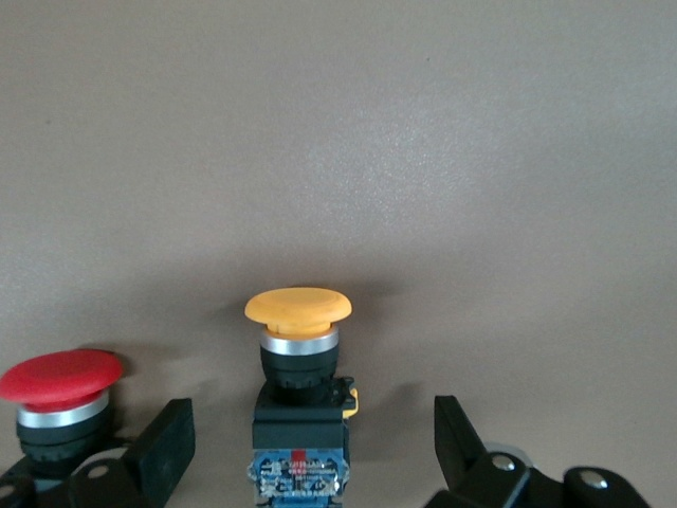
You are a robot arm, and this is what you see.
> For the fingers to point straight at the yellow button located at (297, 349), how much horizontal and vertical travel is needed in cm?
Approximately 0.5cm left and 2.7cm up.
